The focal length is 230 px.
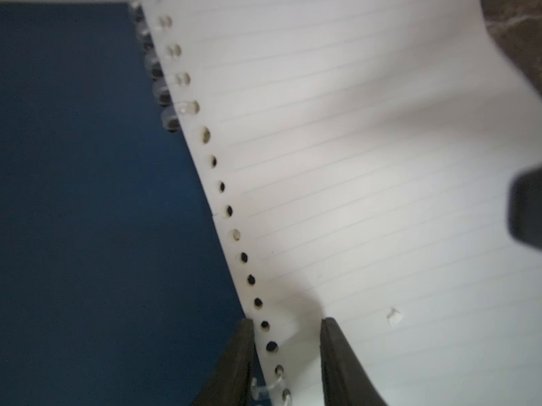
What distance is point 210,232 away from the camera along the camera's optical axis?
95 millimetres

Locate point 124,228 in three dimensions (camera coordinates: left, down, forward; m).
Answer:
(0.057, 0.010, 0.094)

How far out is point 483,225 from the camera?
0.09 meters

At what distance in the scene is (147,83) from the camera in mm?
92

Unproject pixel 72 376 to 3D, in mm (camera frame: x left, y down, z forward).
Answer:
(75, 62, 92)

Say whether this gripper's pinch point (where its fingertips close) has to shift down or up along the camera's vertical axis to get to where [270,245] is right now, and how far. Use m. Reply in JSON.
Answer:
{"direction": "up", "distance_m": 0.034}

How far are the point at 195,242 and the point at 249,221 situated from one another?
2.3 cm

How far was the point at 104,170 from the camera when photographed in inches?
3.63

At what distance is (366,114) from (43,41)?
4.94 inches

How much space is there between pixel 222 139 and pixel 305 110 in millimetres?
35

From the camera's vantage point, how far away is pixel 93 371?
0.305ft

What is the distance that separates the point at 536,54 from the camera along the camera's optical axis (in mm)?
114

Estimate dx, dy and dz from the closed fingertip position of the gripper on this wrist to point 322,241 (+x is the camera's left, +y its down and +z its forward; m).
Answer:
(-0.015, -0.035, 0.000)

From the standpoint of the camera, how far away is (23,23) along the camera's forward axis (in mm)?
88

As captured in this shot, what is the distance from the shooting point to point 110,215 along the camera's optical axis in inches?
3.67

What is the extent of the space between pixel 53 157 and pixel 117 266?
0.146ft

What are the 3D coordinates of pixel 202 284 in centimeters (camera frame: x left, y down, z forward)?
(2.8, 3.1, 9.6)

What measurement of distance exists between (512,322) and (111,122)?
18.1 cm

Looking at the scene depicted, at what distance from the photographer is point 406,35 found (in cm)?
9.6

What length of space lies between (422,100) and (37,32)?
152mm

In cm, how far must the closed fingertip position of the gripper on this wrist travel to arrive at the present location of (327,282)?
2.6

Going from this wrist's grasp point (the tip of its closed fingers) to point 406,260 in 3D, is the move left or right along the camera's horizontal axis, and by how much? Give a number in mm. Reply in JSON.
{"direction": "right", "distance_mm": 52}
